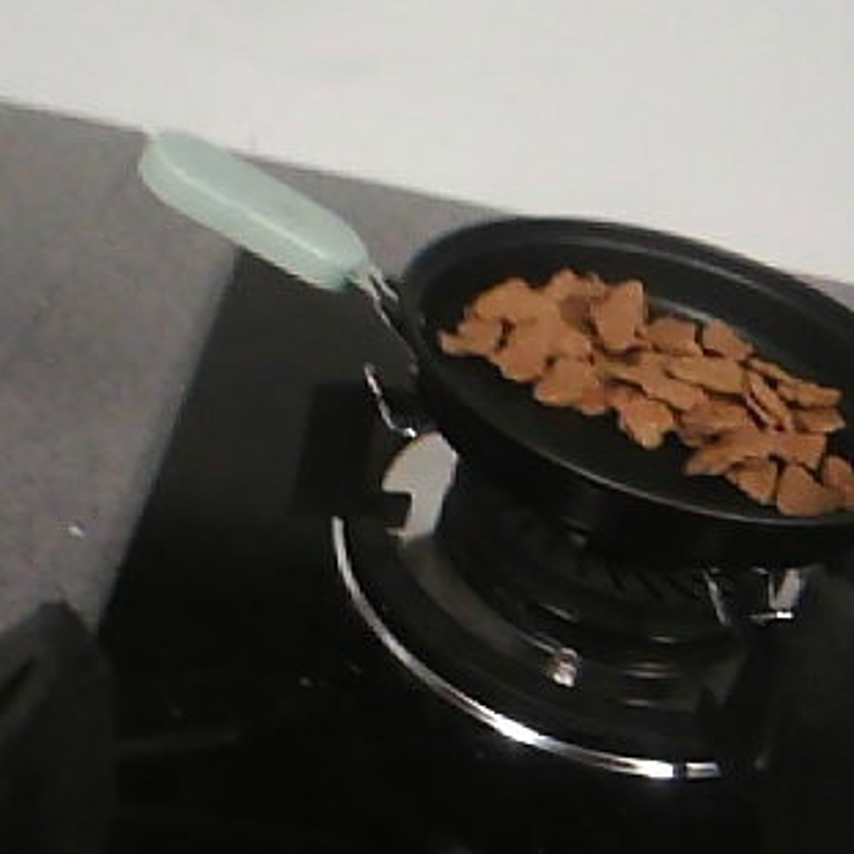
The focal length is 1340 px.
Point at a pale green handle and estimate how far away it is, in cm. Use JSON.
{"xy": [188, 171], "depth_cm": 34.8}
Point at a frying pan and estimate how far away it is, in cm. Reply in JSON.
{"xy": [621, 492], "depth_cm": 32.5}
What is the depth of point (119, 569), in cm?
39.4
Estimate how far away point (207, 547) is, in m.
0.410
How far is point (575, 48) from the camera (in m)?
0.623
